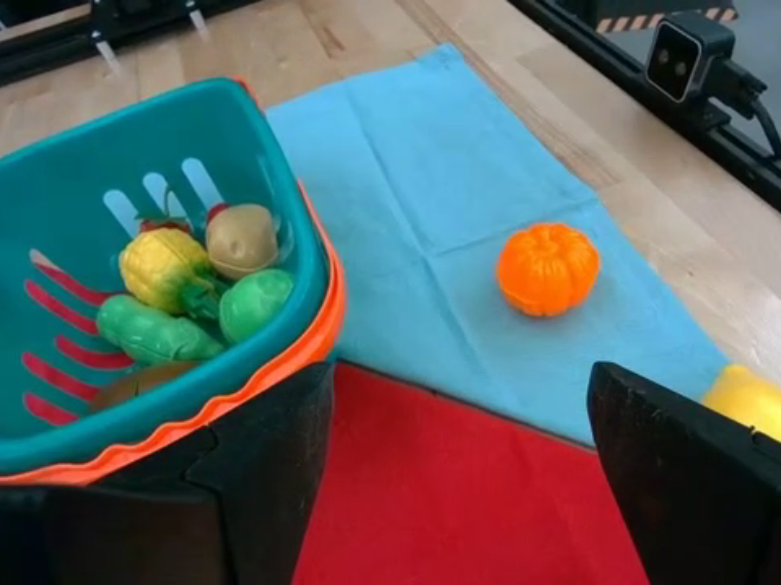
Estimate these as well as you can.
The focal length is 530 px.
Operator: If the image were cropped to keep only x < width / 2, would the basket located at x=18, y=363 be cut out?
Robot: no
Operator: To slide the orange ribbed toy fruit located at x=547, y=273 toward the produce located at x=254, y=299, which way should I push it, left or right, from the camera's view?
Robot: left
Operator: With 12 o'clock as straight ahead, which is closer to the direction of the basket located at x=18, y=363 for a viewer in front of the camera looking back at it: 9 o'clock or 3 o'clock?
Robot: 3 o'clock
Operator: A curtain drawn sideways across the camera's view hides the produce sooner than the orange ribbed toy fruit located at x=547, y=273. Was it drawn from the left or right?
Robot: left
